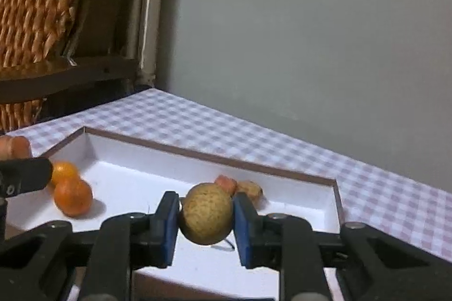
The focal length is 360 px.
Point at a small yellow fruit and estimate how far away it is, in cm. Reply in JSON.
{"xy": [207, 206], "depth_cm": 12.8}
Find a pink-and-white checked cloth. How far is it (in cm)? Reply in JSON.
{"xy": [434, 220], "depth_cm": 40.1}
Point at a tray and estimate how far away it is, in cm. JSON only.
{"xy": [130, 172], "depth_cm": 44.7}
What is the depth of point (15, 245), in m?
0.074
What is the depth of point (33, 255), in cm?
7.6
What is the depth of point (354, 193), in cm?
46.4
